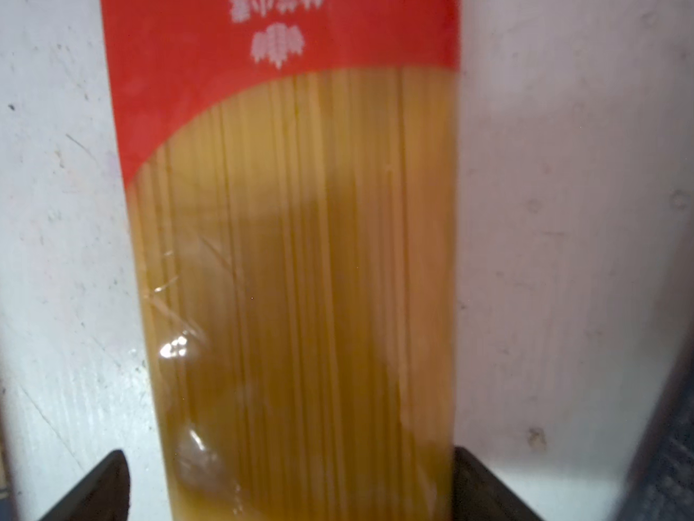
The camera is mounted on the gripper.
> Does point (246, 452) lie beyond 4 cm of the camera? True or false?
true
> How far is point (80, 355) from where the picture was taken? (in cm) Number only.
10.8
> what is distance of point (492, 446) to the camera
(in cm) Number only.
11.9
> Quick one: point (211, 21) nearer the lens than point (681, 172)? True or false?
true
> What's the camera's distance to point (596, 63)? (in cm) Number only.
10.2
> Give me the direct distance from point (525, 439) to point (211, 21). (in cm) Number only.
13.5
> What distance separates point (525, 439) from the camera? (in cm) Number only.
11.9
